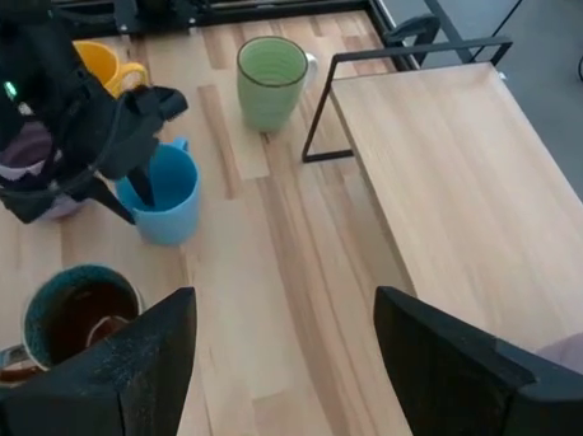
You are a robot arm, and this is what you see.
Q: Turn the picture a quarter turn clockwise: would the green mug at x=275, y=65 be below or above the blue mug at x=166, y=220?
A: below
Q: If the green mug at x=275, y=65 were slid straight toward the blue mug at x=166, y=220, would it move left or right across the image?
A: left
